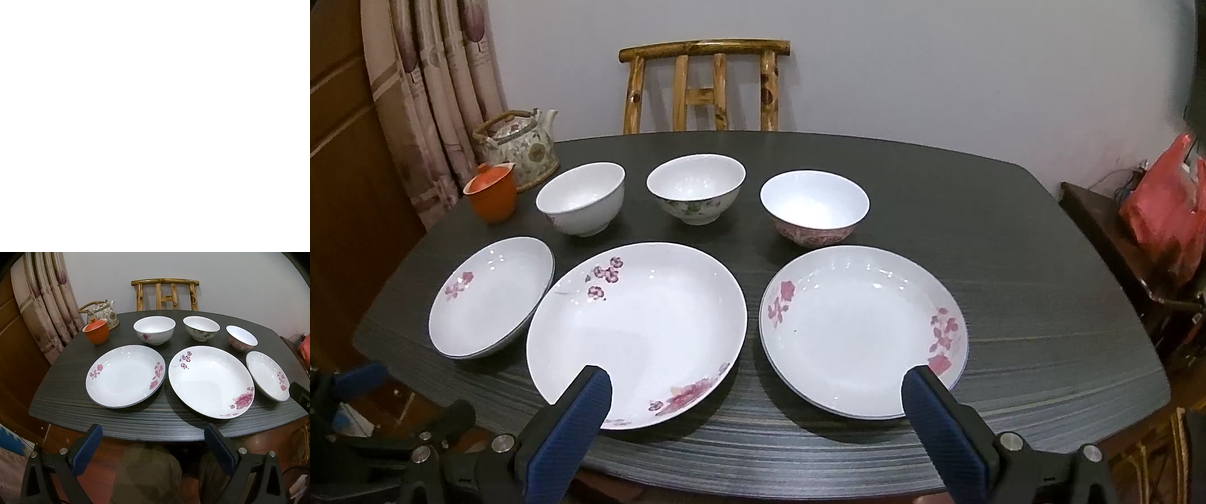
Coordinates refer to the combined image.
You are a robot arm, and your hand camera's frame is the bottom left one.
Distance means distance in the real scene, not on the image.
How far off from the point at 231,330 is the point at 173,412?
1.071ft

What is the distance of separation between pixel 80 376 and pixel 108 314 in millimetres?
265

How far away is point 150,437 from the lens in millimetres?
179

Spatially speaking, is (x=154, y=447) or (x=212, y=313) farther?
(x=212, y=313)

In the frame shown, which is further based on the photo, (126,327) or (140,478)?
(126,327)

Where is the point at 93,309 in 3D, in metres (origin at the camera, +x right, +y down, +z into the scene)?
(-0.227, -0.264, 0.375)

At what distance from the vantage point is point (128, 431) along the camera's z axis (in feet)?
0.61

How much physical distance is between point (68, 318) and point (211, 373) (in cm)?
96.4

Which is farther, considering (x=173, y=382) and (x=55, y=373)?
(x=55, y=373)

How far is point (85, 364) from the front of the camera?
314 mm

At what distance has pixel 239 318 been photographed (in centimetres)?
52.3

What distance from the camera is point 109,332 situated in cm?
43.2

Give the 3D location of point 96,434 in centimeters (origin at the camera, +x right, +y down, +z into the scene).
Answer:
(-4.7, 4.5, 8.4)

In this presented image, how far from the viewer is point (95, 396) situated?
208 mm

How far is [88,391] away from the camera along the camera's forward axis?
207 mm

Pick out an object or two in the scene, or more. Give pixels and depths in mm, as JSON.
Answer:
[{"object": "dark table", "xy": [60, 397], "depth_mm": 240}, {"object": "patterned teapot", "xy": [102, 313], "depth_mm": 386}, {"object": "orange lidded cup", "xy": [96, 331], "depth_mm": 321}, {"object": "bamboo chair", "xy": [159, 296], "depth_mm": 608}]

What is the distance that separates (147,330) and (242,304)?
747mm

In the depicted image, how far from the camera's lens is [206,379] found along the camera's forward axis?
0.797ft
